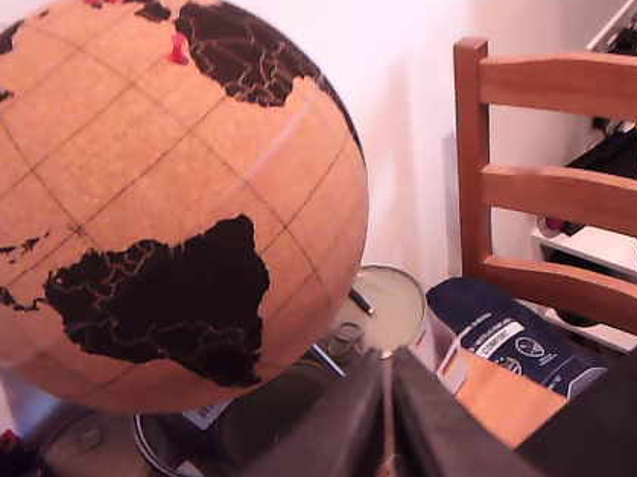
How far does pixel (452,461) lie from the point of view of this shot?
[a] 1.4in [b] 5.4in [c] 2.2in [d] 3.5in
d
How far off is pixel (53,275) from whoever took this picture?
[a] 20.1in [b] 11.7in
b
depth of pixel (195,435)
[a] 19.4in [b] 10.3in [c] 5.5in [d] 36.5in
a
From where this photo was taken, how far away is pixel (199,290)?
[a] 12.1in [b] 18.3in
a
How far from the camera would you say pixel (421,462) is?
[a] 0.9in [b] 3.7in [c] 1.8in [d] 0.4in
b
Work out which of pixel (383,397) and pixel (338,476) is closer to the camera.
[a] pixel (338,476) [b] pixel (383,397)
a
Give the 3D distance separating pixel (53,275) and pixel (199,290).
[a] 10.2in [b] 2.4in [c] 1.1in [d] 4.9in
b
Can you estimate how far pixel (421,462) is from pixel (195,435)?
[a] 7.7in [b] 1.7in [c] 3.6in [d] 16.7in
d
